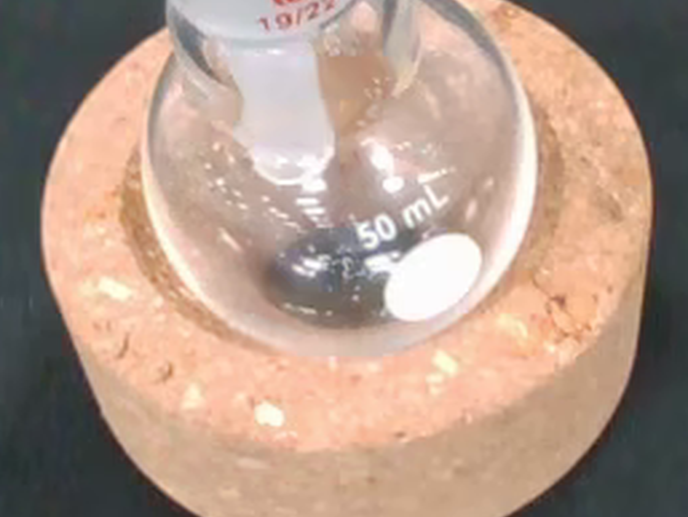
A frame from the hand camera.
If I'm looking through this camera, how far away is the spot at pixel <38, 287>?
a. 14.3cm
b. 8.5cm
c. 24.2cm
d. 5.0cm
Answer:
c
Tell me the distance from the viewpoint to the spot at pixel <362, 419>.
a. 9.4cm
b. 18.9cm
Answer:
b
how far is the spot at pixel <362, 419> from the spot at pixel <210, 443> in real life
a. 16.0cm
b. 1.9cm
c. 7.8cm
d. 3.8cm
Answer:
b
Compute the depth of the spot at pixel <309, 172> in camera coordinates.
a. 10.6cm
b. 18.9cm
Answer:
b
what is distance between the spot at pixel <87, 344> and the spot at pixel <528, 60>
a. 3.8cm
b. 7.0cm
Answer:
b
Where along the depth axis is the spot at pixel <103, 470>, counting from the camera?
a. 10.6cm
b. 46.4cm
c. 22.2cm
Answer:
c
